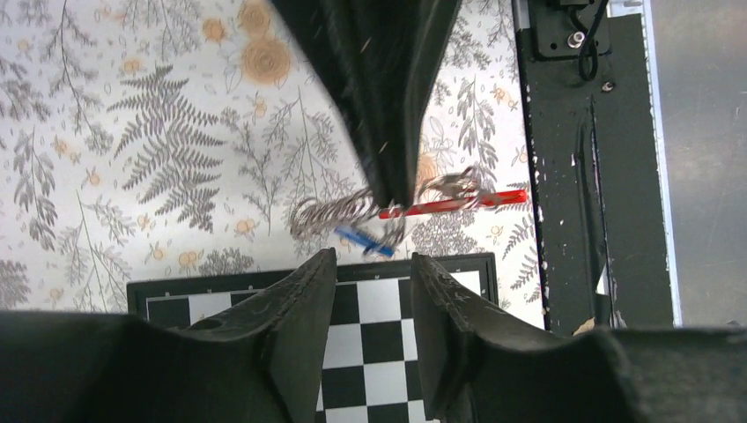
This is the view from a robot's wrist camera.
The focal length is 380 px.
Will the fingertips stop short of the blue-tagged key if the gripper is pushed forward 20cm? no
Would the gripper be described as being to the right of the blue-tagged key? yes
